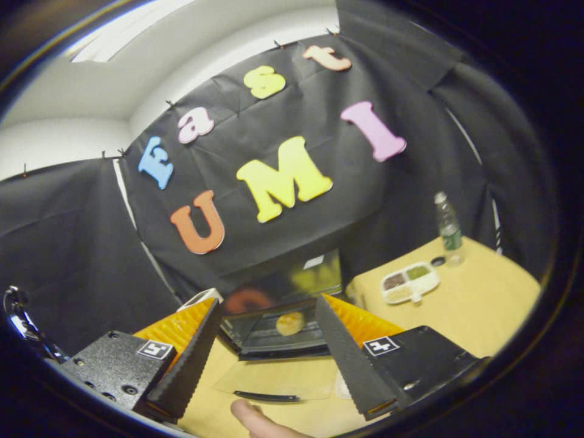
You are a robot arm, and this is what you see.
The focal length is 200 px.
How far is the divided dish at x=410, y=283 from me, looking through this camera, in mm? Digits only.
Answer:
450
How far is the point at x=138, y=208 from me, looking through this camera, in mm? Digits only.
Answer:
944
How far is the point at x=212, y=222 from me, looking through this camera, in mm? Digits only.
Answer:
876
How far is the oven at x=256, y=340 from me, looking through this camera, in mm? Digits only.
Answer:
420
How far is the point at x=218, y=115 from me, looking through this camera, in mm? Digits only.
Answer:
809
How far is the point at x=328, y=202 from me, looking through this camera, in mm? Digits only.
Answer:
758
